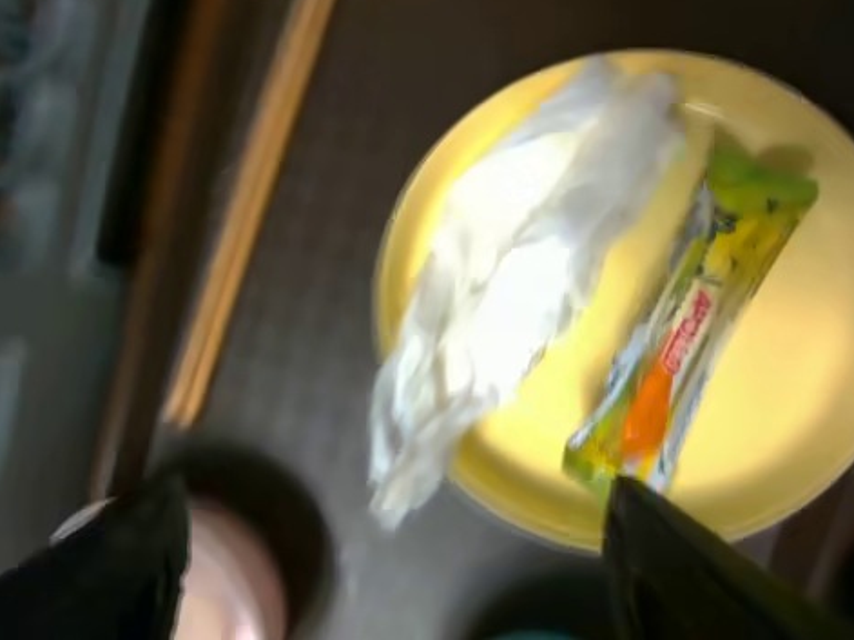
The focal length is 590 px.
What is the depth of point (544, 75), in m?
0.231
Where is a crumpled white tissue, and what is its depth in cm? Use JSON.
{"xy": [514, 285], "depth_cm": 24.7}
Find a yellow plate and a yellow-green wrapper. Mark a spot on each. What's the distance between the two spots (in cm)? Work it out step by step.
Yellow plate: at (796, 260), depth ≈ 21.4 cm
Yellow-green wrapper: at (686, 332), depth ≈ 22.3 cm
Difference in the image plane ≈ 4.6 cm
Depth difference = 22.3 - 21.4 = 0.9 cm
Straight-line distance = sqrt(difference in the image plane^2 + depth difference^2) = sqrt(4.6^2 + 0.9^2) = 4.7 cm
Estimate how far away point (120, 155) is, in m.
0.275
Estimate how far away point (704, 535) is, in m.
0.072
